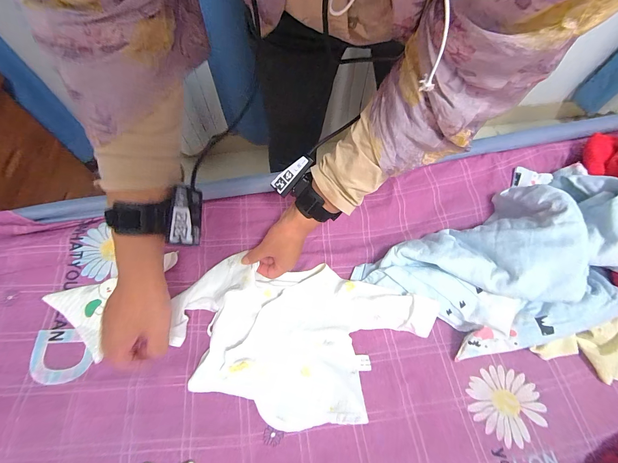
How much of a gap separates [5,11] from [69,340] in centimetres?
80.5

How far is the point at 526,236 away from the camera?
0.395 m

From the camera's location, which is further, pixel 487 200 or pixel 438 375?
pixel 487 200

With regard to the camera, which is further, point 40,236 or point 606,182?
point 40,236

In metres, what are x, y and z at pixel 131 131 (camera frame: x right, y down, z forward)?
(-0.177, -0.100, 0.262)

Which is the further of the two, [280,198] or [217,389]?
[280,198]

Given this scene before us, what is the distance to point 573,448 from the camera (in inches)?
14.10

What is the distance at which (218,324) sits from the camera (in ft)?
1.277

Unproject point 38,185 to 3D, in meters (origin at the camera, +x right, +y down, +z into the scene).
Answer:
(-0.846, -0.144, 0.823)

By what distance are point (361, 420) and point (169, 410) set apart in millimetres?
269

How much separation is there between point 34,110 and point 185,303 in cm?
92.1

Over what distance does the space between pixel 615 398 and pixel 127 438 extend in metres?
0.695

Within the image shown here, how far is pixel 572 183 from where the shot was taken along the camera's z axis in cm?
43.1

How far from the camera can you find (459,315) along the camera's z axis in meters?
0.419

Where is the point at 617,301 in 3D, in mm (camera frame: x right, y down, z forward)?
(460, 104, 392)

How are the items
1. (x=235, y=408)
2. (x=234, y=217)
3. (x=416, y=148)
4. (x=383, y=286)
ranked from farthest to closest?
(x=234, y=217) > (x=383, y=286) > (x=235, y=408) > (x=416, y=148)

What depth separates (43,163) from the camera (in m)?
0.848

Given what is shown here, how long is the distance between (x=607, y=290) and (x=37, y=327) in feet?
2.935

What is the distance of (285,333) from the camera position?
41.2 centimetres

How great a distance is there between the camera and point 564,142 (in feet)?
1.909

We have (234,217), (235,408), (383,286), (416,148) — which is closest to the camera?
(416,148)

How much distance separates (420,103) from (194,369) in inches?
18.05

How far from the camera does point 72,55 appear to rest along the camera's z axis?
222 millimetres
